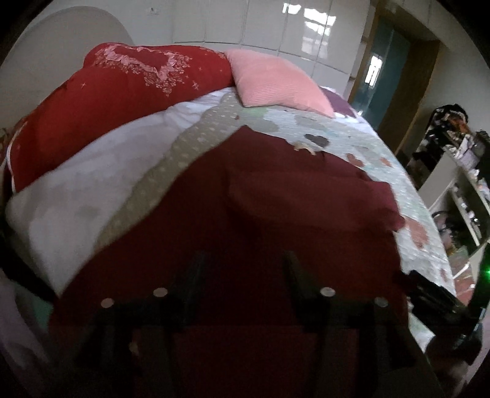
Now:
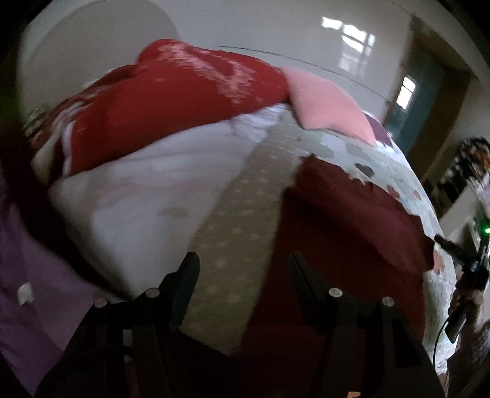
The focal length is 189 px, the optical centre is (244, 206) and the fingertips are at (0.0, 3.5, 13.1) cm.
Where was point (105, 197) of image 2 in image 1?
[39, 207]
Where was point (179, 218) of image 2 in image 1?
[92, 217]
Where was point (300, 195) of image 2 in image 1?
[225, 174]
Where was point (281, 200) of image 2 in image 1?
[200, 182]
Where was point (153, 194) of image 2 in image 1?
[76, 197]
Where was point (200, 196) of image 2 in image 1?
[114, 192]
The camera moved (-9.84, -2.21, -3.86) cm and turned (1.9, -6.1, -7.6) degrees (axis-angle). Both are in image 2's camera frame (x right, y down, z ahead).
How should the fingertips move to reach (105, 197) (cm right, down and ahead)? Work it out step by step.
Same point in image 1: (39, 207)
Lens distortion: too large to triangulate
Depth by eye: about 25.2 cm
Right of the camera: about -23.1 cm
Down from the camera: about -1.6 cm
From the fingertips = (right, down, depth) - fingertips = (-23.1, -1.6, 25.2) - (0.0, 3.5, 13.1) = (-23.1, -5.1, 12.1) cm
Between the fingers? no
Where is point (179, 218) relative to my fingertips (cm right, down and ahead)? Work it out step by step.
Same point in image 1: (92, 217)
Lens distortion: too large to triangulate
Depth by eye: about 26.0 cm
Right of the camera: about -9.2 cm
Down from the camera: about 1.7 cm
From the fingertips = (right, down, depth) - fingertips = (-9.2, 1.7, 26.0) - (0.0, 3.5, 13.1) = (-9.2, -1.8, 12.9) cm
Between the fingers? no
